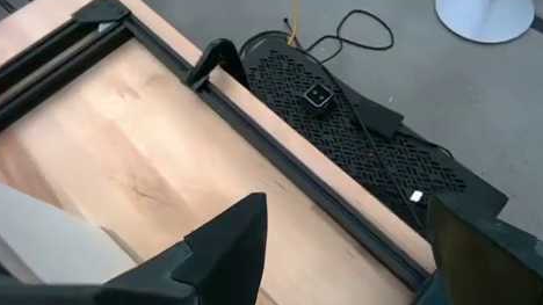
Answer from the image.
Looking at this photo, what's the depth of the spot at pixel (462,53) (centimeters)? 140.6
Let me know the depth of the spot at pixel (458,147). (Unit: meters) 1.242
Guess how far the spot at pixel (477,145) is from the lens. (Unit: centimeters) 123.6
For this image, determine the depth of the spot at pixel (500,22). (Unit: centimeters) 142.6
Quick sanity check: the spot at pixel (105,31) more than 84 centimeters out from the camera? nope
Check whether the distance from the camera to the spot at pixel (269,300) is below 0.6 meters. yep
